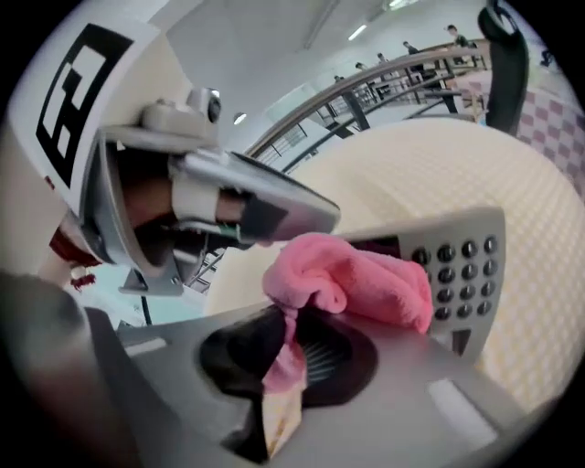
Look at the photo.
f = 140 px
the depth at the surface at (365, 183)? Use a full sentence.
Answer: The surface at (365, 183) appears at a camera distance of 0.27 m.
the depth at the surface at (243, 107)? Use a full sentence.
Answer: The surface at (243, 107) appears at a camera distance of 4.11 m.
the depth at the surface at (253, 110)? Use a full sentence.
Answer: The surface at (253, 110) appears at a camera distance of 4.47 m.
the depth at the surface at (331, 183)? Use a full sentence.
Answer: The surface at (331, 183) appears at a camera distance of 0.36 m.
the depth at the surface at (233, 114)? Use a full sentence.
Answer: The surface at (233, 114) appears at a camera distance of 4.10 m.
